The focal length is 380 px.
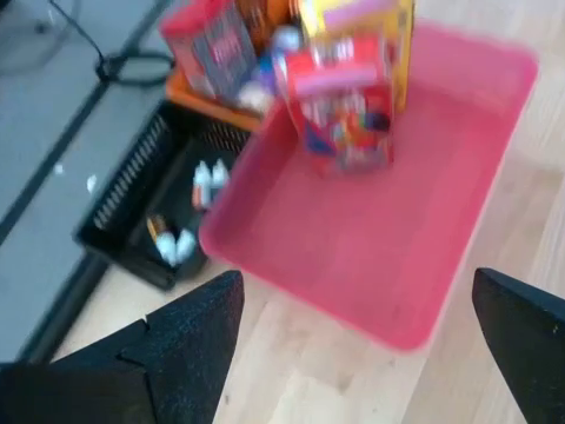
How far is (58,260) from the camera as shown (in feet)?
4.679

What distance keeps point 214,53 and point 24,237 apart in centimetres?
147.6

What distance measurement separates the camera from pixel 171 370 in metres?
0.069

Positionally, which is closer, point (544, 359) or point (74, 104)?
point (544, 359)

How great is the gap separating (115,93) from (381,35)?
1562 mm

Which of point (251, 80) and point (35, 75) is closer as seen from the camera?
point (251, 80)

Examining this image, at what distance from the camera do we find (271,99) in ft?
1.147

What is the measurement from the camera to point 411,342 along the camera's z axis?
0.909ft

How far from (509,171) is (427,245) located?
0.100 m

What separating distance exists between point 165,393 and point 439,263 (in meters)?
0.287

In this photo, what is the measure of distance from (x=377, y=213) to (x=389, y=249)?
3.4 centimetres

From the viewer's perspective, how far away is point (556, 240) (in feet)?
0.960

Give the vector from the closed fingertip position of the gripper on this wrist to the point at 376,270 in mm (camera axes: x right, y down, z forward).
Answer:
(60, 30, 215)

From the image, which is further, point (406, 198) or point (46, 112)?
point (46, 112)

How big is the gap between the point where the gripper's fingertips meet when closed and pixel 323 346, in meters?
0.228

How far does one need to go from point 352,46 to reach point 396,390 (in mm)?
255

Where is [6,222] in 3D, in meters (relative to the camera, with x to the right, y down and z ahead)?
(-1.040, 0.039, 1.540)

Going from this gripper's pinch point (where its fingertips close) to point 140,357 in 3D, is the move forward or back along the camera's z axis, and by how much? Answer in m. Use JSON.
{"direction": "back", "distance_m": 0.045}

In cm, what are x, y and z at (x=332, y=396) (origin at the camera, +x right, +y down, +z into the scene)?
(4.1, 14.8, 30.1)

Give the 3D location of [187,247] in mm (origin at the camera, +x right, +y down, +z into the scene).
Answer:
(-85, 33, 356)

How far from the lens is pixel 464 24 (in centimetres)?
37.8

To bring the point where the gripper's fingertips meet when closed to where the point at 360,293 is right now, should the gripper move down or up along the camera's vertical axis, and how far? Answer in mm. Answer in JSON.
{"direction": "down", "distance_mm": 50}

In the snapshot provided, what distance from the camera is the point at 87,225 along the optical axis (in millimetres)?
349

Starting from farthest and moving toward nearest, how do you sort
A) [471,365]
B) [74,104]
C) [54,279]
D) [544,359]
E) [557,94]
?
1. [74,104]
2. [54,279]
3. [557,94]
4. [471,365]
5. [544,359]

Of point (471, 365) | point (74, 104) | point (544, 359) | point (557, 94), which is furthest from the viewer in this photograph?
point (74, 104)

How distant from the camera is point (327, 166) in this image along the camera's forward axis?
0.342 meters

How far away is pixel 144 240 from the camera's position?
383 millimetres
